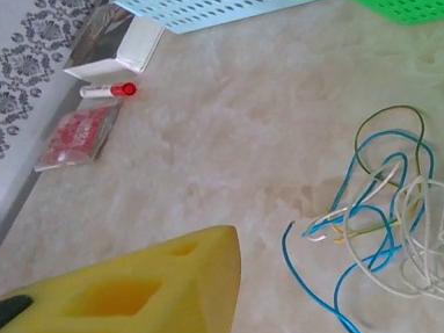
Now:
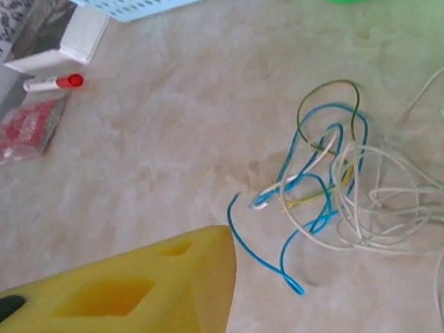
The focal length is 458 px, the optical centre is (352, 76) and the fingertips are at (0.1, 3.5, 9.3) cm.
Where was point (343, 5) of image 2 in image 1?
[406, 26]
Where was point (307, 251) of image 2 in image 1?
[363, 288]
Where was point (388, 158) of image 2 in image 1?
out of view
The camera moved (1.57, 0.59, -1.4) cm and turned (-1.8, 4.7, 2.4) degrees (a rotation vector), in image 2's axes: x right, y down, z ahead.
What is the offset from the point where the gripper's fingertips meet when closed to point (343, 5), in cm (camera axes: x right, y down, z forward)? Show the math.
In image 1: (406, 26)
Lens distortion: small
Without the rotation = (406, 26) rotated by (1.8, -4.7, -2.4) degrees = (366, 10)
Shift in x = 366 - 343 = 23 px
Pixels from centre = 366 - 352 = 14 px
Depth = (focal length * move right - pixels from centre * move ahead) / shift = (458 * 1.57 - 14 * (-1.4)) / 23 = (719.06 - (-19.6)) / 23 = 738.66 / 23 = 32.1 cm
Right of the camera = (x - centre x) * depth / focal length = (343 - 352) * 32.1 / 458 = -0.6 cm
Down from the camera = (y - centre y) * depth / focal length = (5 - 76) * 32.1 / 458 = -5.0 cm
From the fingertips = (right, down, depth) - fingertips = (-0.6, -5.0, 32.1) - (0.1, 3.5, 9.3) = (-0.7, -8.5, 22.8) cm
If I closed now, would that point be between the fingertips? no
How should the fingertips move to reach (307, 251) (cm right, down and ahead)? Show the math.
In image 1: (363, 288)
Lens distortion: small
Without the rotation = (363, 288) rotated by (1.8, -4.7, -2.4) degrees = (334, 271)
Shift in x = 334 - 307 = 27 px
Pixels from centre = 334 - 352 = -18 px
Depth = (focal length * move right - pixels from centre * move ahead) / shift = (458 * 1.57 - (-18) * (-1.4)) / 27 = (719.06 - 25.2) / 27 = 693.86 / 27 = 25.7 cm
Right of the camera = (x - centre x) * depth / focal length = (307 - 352) * 25.7 / 458 = -2.5 cm
Down from the camera = (y - centre y) * depth / focal length = (251 - 76) * 25.7 / 458 = 9.8 cm
From the fingertips = (right, down, depth) - fingertips = (-2.5, 9.8, 25.7) - (0.1, 3.5, 9.3) = (-2.6, 6.3, 16.4) cm
If I closed now, would that point be between the fingertips? no
